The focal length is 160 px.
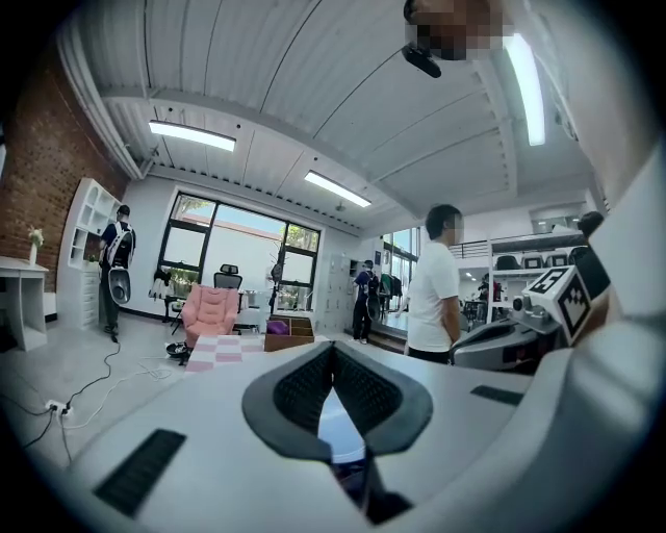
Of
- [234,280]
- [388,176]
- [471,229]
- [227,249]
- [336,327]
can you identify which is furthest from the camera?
[471,229]

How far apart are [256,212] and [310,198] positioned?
133.0cm

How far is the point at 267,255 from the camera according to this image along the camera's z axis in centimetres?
349.1

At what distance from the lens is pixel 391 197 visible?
8.416ft

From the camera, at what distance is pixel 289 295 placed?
3701 millimetres

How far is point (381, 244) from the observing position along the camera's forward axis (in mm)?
5229

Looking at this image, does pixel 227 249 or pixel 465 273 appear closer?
pixel 227 249

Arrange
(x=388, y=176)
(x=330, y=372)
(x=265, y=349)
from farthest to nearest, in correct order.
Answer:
(x=388, y=176), (x=265, y=349), (x=330, y=372)

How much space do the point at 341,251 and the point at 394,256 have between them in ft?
7.547

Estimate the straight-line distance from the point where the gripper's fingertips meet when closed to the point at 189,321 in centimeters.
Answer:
201.2

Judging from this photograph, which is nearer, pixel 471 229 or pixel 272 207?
pixel 272 207

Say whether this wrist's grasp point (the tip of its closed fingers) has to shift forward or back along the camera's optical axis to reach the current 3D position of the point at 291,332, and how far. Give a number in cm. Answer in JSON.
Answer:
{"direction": "forward", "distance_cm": 50.9}

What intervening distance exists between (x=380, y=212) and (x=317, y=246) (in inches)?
71.89

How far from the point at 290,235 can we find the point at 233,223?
1.380m

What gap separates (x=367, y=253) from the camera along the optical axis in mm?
4818

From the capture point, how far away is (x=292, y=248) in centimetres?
384.1

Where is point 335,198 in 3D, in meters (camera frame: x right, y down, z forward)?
(0.085, -1.420, 3.168)

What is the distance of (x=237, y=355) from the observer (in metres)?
0.451

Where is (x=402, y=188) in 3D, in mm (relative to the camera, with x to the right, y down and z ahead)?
(1273, -1378, 2526)

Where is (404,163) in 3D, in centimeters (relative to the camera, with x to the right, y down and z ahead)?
(104.5, -145.9, 190.8)

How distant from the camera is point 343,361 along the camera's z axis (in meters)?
0.092

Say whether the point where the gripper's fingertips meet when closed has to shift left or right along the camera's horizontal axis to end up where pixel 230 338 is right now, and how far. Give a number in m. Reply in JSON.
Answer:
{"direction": "left", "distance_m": 0.441}

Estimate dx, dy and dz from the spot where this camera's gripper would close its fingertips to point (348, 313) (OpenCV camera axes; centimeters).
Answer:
(40.2, 115.7, 367.4)

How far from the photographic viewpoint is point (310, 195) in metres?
3.141

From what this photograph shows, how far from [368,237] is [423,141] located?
3.067 m

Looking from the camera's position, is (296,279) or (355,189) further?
(296,279)

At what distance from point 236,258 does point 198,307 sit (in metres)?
1.685
